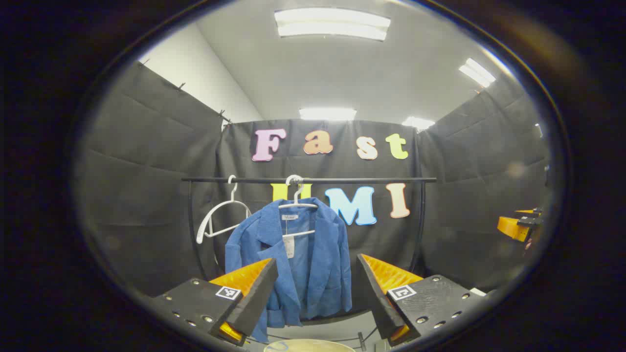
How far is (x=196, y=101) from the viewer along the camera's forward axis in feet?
3.034

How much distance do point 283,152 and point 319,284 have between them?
110.2 cm

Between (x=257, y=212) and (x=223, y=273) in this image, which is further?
(x=223, y=273)

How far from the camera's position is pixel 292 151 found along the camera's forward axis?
1265 mm

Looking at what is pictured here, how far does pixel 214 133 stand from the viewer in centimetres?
120.0

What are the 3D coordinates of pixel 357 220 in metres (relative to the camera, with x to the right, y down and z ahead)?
(0.303, 0.331, 1.008)

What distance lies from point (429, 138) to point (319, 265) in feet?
4.152

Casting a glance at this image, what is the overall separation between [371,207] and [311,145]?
0.730 meters

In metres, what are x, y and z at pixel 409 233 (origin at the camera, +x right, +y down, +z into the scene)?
(0.725, 0.470, 0.942)

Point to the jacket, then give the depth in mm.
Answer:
[293,259], 436 mm

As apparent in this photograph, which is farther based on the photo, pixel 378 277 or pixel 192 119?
pixel 192 119

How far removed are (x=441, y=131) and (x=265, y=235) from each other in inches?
58.73

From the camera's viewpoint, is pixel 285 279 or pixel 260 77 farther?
pixel 260 77

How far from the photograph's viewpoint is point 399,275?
0.083 metres

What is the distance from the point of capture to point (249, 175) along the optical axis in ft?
3.916

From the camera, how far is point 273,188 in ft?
3.806

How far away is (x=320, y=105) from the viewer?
2.960 metres

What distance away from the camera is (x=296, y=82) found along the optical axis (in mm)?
2252
